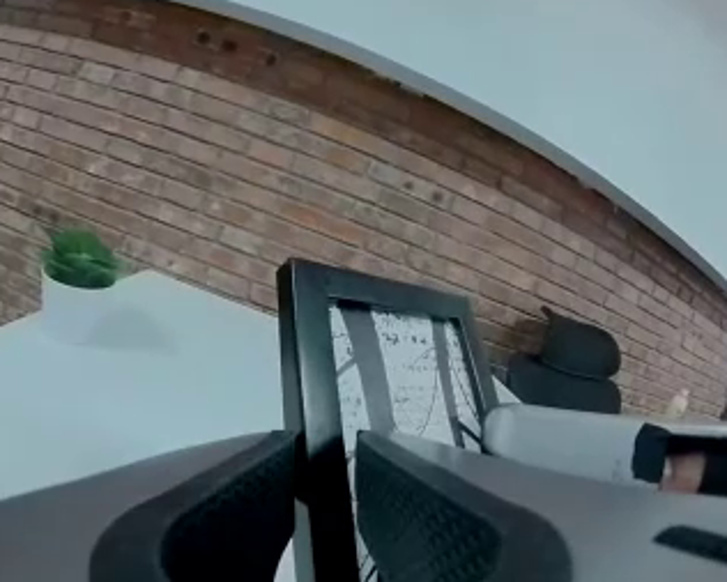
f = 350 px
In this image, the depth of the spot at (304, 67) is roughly 748 mm.
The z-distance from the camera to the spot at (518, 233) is 954 mm.
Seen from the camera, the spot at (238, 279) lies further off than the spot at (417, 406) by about 698 mm.
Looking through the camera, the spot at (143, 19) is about 632 mm away.
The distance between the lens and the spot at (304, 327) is 124 mm.
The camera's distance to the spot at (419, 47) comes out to 664 mm.
